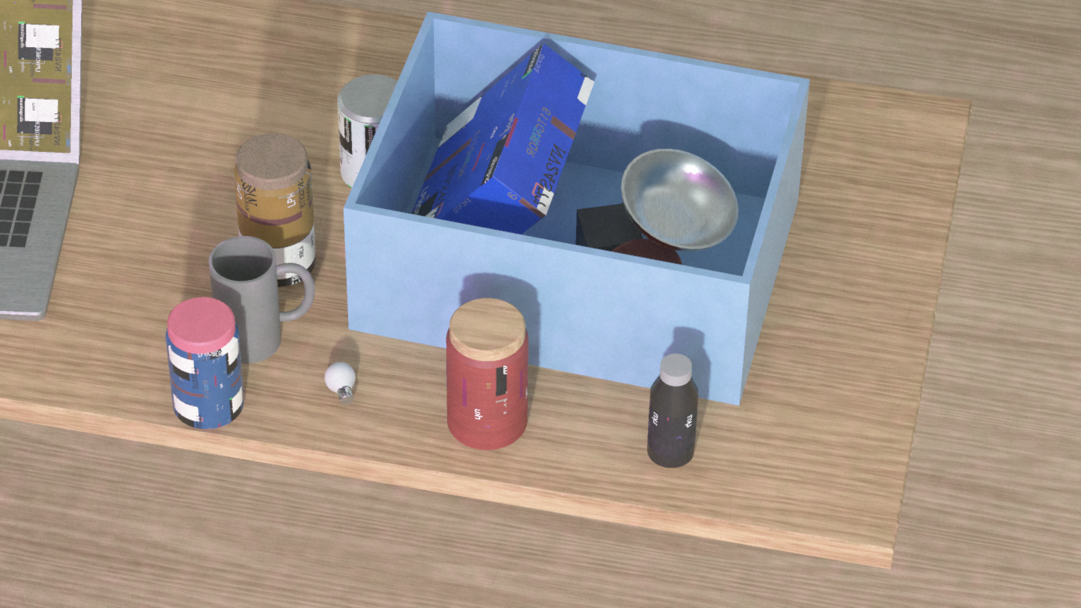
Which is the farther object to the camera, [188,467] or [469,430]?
[188,467]

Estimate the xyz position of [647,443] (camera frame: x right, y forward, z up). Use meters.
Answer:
(0.103, 3.090, -0.135)

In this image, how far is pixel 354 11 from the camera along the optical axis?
139.50 inches

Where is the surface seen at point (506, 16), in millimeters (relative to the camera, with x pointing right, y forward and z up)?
(-50, 4678, 421)

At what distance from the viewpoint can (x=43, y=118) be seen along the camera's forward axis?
3342mm

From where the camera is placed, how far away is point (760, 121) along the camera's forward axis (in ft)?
10.711

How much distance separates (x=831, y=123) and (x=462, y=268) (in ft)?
1.742

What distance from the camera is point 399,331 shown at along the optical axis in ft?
10.457

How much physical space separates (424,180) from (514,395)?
15.27 inches

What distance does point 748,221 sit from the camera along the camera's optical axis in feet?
10.875

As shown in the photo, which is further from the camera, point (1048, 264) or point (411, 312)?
point (1048, 264)

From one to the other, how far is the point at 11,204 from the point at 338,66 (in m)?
0.401

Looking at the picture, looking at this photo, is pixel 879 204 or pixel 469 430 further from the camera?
pixel 879 204

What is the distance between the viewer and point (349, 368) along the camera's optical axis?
10.271 ft

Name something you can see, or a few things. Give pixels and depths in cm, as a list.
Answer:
- mug (255, 292): 310.2 cm
- jar (277, 199): 314.8 cm

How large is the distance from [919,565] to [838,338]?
833 mm

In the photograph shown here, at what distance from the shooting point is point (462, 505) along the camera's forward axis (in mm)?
4024

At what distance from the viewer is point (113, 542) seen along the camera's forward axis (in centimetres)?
397.5
